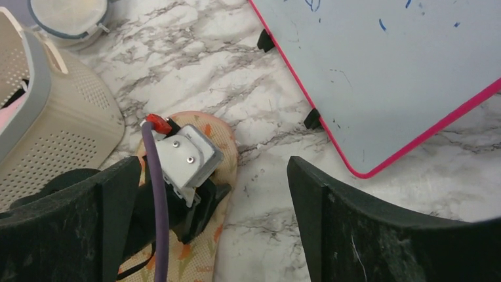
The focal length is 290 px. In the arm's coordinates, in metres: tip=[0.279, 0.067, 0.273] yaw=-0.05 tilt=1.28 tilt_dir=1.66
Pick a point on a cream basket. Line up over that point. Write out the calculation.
Cream basket: pixel (60, 137)
Spot straight below the gripper: (300, 206)
Offset right in the image: about -0.325 m
Offset up in the image: about 0.105 m
Image right, in the arm's axes = (cos(yaw), sin(yaw)) = (cos(-0.05), sin(-0.05)) = (0.999, -0.050)
Image up, in the arm's axes = (-sin(yaw), cos(yaw)) = (0.050, 0.999)
Move = offset right * image right + offset up * image up = -0.325 * (0.999, -0.050) + 0.105 * (0.050, 0.999) = (-0.319, 0.121) m
Goal = tip + move = (0.279, 0.067) + (-0.319, 0.121) = (-0.040, 0.188) m
Distance to move = sqrt((-0.319)^2 + 0.121^2) = 0.341 m
Already lined up (within 0.02 m)? 0.341 >= 0.02, so no
